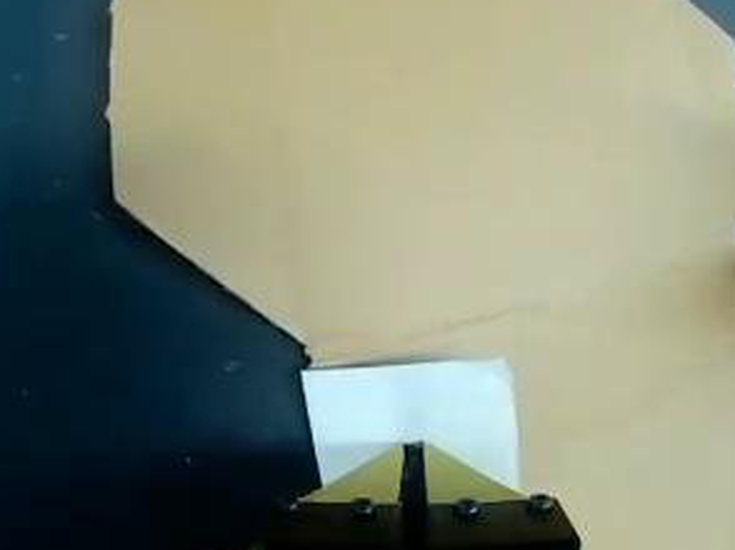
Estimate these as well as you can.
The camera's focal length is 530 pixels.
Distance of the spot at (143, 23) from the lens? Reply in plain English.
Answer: Roughly 4.4in.
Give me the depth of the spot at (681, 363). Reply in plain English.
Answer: Roughly 6.4in from the viewpoint.
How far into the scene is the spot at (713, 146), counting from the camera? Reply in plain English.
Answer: Its depth is about 7.4in.
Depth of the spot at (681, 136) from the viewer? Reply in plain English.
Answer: Somewhere near 7.0in.
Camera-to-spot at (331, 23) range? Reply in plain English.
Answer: The depth is 5.1in.
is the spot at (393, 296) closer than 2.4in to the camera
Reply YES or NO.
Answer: NO
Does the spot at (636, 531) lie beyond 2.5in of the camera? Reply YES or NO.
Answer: YES
